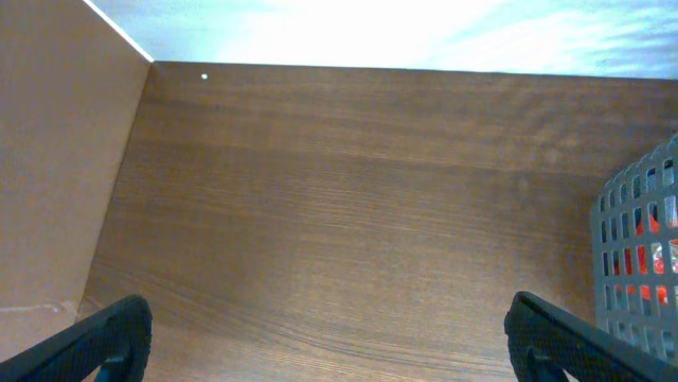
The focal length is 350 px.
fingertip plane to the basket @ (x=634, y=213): 23.3 centimeters
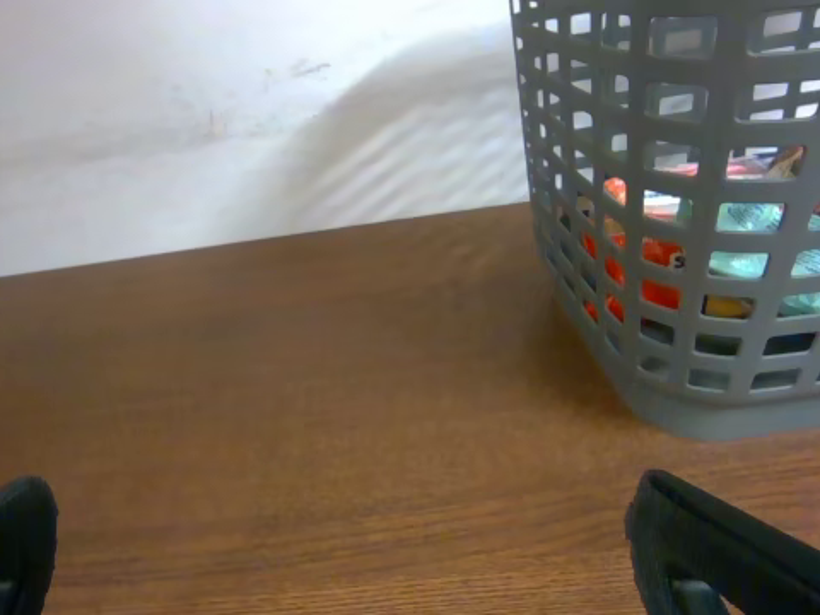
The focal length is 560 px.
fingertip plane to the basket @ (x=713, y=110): 14.8 centimeters
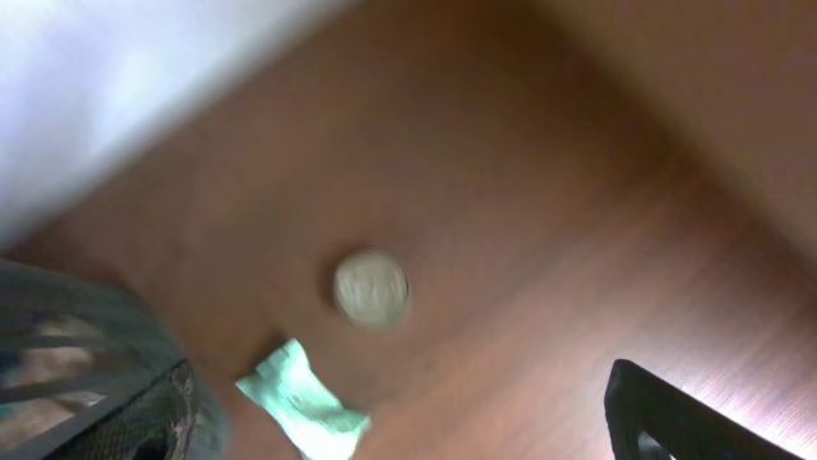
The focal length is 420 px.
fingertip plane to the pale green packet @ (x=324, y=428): 19.6 centimeters
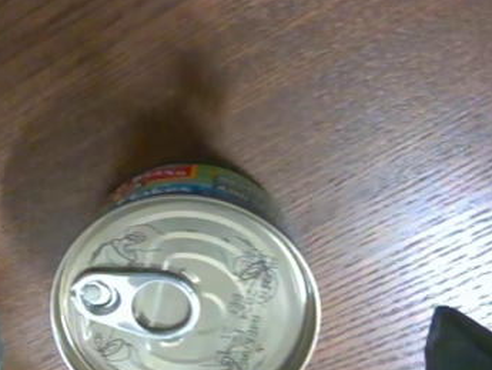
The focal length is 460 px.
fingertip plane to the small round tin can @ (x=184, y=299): 3.3 centimeters
